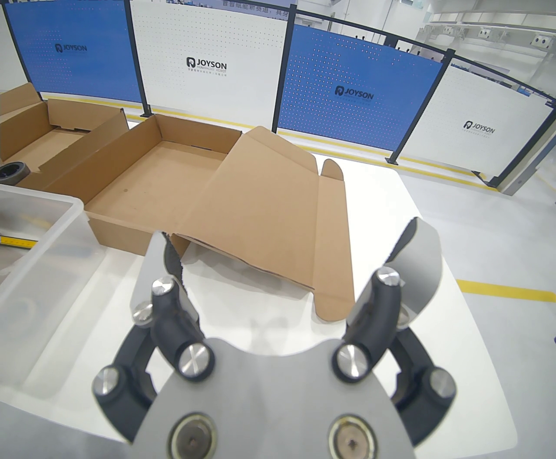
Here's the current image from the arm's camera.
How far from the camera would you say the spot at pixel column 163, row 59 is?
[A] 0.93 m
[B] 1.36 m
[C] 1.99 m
[C]
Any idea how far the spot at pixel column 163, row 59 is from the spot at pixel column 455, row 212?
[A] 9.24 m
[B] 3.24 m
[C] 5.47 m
[B]
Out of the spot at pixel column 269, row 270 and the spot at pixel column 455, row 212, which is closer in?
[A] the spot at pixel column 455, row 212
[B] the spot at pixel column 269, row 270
[B]
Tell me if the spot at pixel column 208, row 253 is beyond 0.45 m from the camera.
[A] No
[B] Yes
[A]
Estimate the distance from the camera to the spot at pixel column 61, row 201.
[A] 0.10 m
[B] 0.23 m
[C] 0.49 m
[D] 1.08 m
[B]
